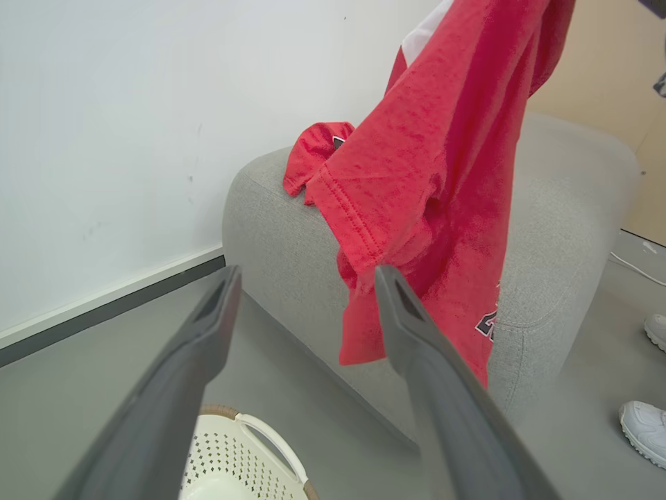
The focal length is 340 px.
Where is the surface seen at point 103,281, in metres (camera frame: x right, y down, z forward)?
(-0.446, 0.061, 0.615)

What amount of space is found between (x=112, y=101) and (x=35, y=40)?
0.12 m

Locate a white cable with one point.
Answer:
(664, 285)

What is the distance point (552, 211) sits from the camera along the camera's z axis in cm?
53.5

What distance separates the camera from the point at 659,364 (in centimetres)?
79.4

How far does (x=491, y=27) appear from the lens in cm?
18.5

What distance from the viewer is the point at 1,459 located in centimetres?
41.3

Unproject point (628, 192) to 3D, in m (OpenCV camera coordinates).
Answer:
(0.671, -0.130, 0.786)

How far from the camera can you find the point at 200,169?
0.68 meters

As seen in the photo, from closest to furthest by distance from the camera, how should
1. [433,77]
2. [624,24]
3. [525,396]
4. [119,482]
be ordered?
[119,482]
[433,77]
[525,396]
[624,24]

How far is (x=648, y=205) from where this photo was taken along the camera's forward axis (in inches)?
51.11

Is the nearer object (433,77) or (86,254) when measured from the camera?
(433,77)

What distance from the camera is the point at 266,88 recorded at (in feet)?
2.34

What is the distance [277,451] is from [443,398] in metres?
0.45

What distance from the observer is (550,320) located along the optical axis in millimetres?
386

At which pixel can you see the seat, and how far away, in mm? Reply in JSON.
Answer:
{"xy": [569, 194], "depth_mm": 603}

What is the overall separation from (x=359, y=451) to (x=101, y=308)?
0.56 m

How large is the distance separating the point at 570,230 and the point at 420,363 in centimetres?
54.1

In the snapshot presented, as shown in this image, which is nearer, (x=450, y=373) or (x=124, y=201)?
(x=450, y=373)
